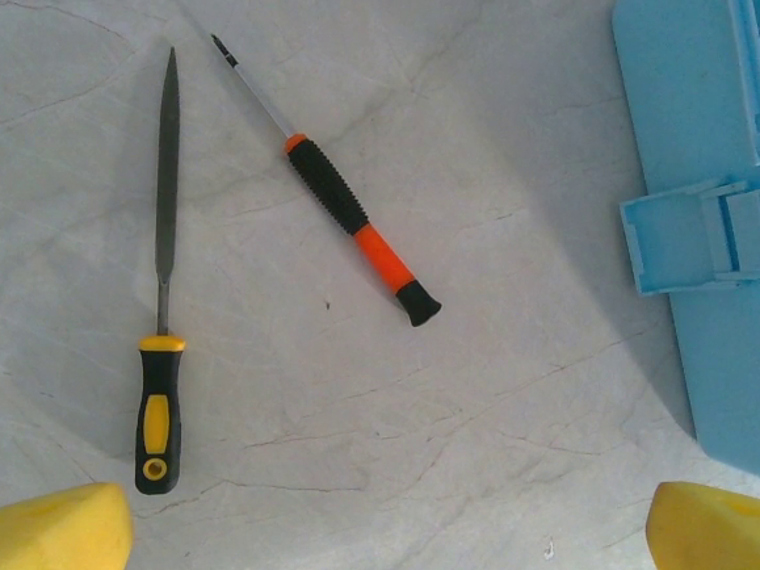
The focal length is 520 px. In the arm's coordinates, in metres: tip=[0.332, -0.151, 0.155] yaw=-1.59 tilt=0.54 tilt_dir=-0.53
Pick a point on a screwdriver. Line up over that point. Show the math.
Screwdriver: pixel (306, 156)
Going straight down, the gripper lands at: (299, 403)
Error right in the image ≈ 0.002 m
Error up in the image ≈ 0.102 m
Image right, in the arm's axes = (cos(yaw), sin(yaw)) = (cos(-1.59), sin(-1.59)) = (-0.019, -1.000)
Image up, in the arm's axes = (-sin(yaw), cos(yaw)) = (1.000, -0.019)
Move = error right × image right + error up × image up = 0.002 × (-0.019, -1.000) + 0.102 × (1.000, -0.019) = (0.102, -0.004) m
Goal = tip + move = (0.332, -0.151) + (0.102, -0.004) = (0.434, -0.155) m
Length of the move = √(0.102² + (-0.004)²) = 0.102 m
Lined up to begin with (within 0.02 m)? 0.102 ≥ 0.02, so no
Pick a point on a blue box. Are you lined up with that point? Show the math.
Blue box: pixel (717, 71)
Going straight down, the gripper lands at: (299, 403)
Error right in the image ≈ 0.157 m
Error up in the image ≈ 0.132 m
Image right, in the arm's axes = (cos(yaw), sin(yaw)) = (cos(-1.59), sin(-1.59)) = (-0.019, -1.000)
Image up, in the arm's axes = (-sin(yaw), cos(yaw)) = (1.000, -0.019)
Move = error right × image right + error up × image up = 0.157 × (-0.019, -1.000) + 0.132 × (1.000, -0.019) = (0.129, -0.160) m
Goal = tip + move = (0.332, -0.151) + (0.129, -0.160) = (0.461, -0.311) m
Length of the move = √(0.129² + (-0.160)²) = 0.206 m
Lined up (within 0.02 m)? 0.206 ≥ 0.02, so no
